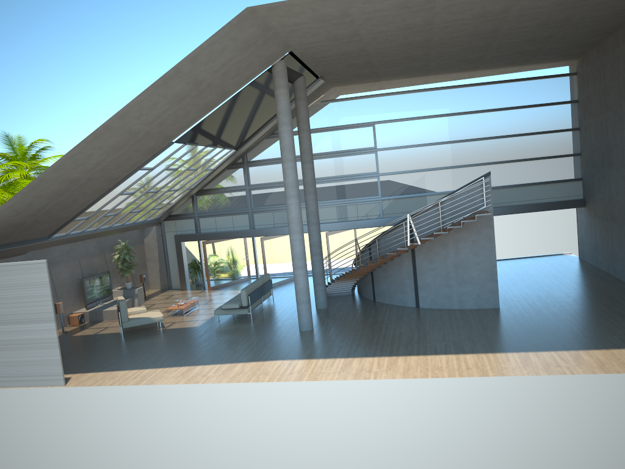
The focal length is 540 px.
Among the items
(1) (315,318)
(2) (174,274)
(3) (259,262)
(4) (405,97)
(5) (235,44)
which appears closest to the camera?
(5) (235,44)

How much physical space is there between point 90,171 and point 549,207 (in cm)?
1515

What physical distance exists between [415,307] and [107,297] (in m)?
10.9

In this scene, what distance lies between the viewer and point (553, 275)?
17.8m

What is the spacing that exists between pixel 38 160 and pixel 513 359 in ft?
72.6

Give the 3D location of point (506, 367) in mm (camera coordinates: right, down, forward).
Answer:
(3640, 2505, 10167)

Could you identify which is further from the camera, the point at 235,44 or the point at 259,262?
the point at 259,262

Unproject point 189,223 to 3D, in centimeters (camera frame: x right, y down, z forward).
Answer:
(-496, -43, 2181)

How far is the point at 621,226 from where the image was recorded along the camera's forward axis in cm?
1591

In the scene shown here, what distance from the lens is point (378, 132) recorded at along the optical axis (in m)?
19.5

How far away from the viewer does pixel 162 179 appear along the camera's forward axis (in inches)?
664

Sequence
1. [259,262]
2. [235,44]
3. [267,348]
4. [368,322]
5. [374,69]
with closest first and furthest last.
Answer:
[235,44] → [267,348] → [368,322] → [374,69] → [259,262]

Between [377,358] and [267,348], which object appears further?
[267,348]

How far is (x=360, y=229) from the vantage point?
4019 centimetres

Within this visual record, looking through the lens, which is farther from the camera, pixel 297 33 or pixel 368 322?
pixel 368 322

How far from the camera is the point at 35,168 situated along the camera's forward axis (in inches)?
1003

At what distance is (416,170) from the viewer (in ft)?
64.0

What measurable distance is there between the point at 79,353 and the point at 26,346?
252 cm

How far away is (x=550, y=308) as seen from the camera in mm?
13935

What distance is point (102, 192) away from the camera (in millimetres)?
14611

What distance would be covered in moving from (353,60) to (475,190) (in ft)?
17.3

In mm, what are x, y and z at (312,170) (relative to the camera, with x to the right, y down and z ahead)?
(-9, -1910, 16059)

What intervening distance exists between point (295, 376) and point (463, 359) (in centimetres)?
338
